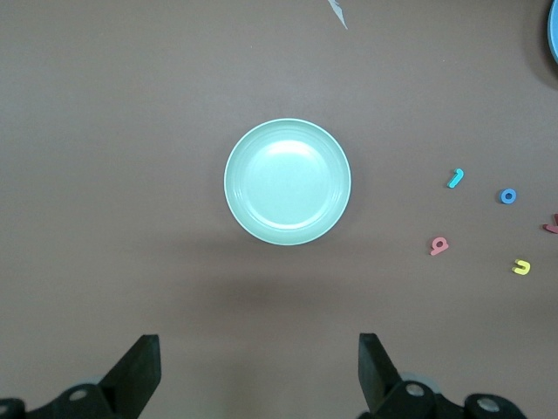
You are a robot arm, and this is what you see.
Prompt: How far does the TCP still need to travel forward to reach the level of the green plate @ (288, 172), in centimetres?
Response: 39.0 centimetres.

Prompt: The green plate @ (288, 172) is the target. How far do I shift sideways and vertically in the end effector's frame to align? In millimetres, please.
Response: Right by 20 millimetres, up by 94 millimetres.

